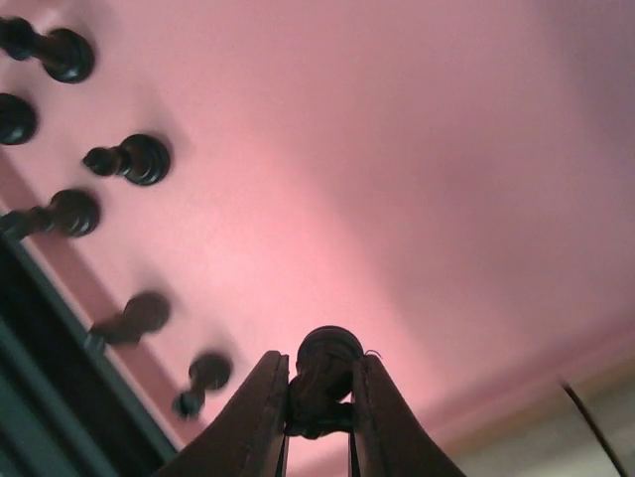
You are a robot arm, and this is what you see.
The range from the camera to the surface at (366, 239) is 14.8 centimetres.
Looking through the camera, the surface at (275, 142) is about 14.5 centimetres away.
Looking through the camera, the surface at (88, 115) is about 15.0 centimetres away.
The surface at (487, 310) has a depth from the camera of 14.8 centimetres.
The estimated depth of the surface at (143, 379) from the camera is 16.0 centimetres.
